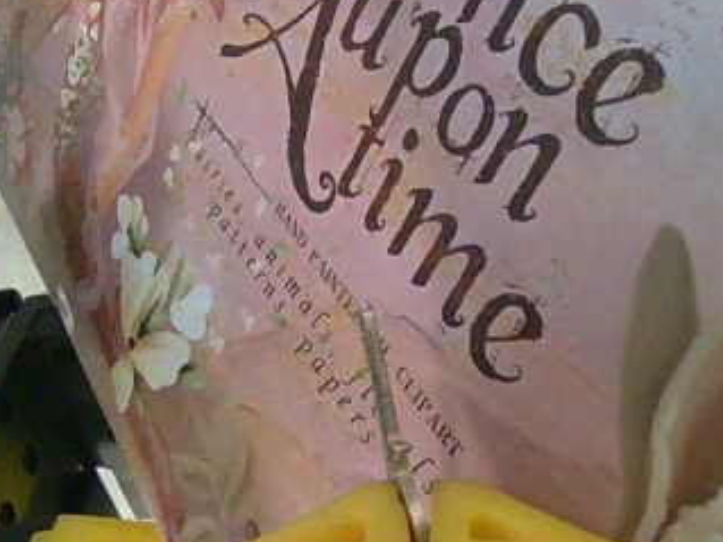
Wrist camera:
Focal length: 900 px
As the crow flies, the surface at column 626, row 300 to the surface at column 576, row 416 is 14 mm.
Measured from the camera, the farther of the surface at column 300, row 218 and the surface at column 576, row 416 is the surface at column 300, row 218.
Measured from the camera, the surface at column 384, row 87 is 117 mm away.
The scene depth at the surface at column 678, row 39 is 88 mm.
The distance between the lens and the surface at column 626, row 300 is 93 mm.
